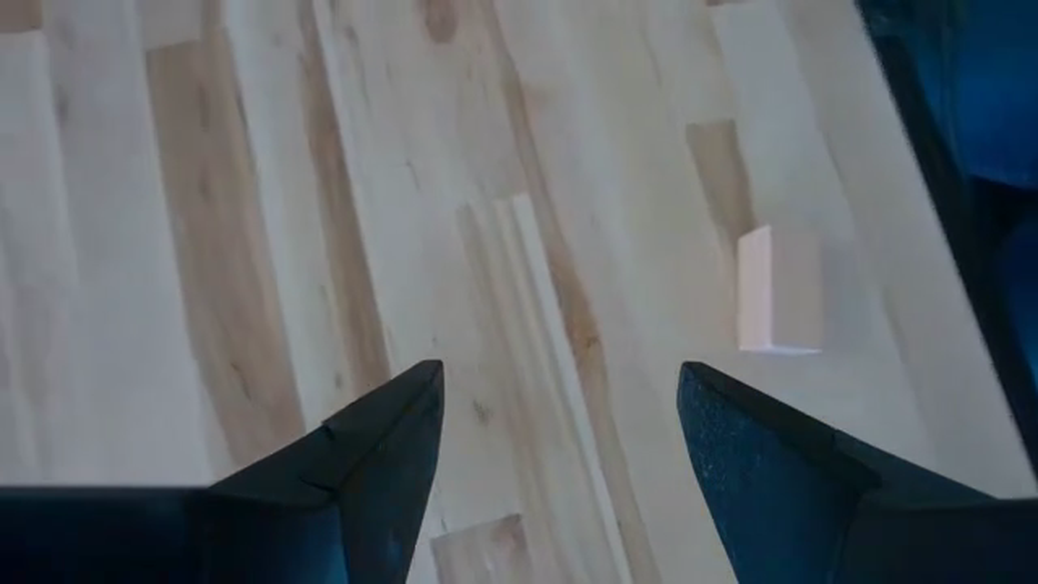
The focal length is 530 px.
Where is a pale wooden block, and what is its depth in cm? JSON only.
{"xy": [780, 258], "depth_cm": 24.8}
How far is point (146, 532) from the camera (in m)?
0.035
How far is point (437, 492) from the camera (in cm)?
24.2
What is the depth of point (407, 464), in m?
0.081
